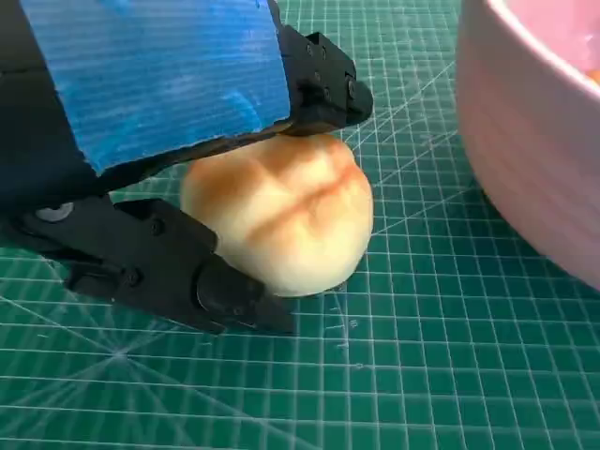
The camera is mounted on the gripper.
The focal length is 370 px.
| distance from camera to the spot at (546,361) | 14.2 cm |
| the spot at (123,365) or the spot at (380,213) in front | the spot at (123,365) |
| the spot at (140,367) → the spot at (123,365) length | 0.7 cm |
